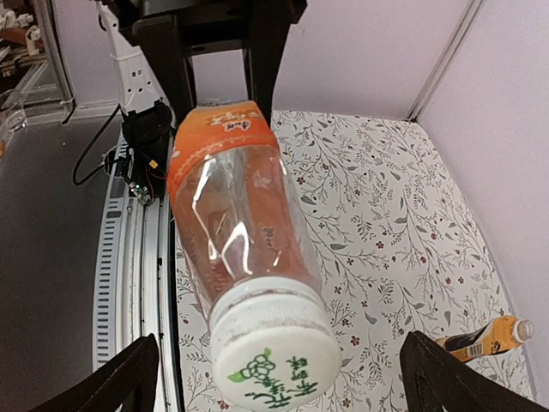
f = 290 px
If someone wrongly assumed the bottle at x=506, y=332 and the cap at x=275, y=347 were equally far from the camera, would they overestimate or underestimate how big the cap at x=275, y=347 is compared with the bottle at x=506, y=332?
Overestimate.
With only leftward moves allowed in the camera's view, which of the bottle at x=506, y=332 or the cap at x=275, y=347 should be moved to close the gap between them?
The bottle.
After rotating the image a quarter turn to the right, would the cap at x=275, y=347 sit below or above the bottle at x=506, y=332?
Above.
